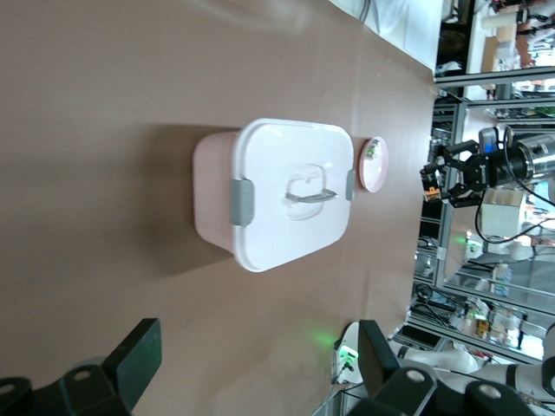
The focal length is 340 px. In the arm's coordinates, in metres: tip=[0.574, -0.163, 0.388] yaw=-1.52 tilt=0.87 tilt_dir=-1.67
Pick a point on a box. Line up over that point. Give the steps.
Box: pixel (286, 185)
Going straight down, the gripper lands at: (31, 227)
Gap right in the picture ≈ 0.316 m
Gap up in the picture ≈ 0.026 m
Picture right, in the arm's axes = (cos(yaw), sin(yaw)) = (cos(-1.52), sin(-1.52)) = (0.051, -0.999)
Picture up, in the arm's axes = (-sin(yaw), cos(yaw)) = (0.999, 0.051)
Move = gap right × picture right + gap up × picture up = 0.316 × (0.051, -0.999) + 0.026 × (0.999, 0.051) = (0.042, -0.314) m
New position = tip + move = (0.574, -0.163) + (0.042, -0.314) = (0.616, -0.477) m
Distance to move = √(0.042² + (-0.314)²) = 0.317 m
Lined up before moving (within 0.02 m)? 0.317 ≥ 0.02, so no
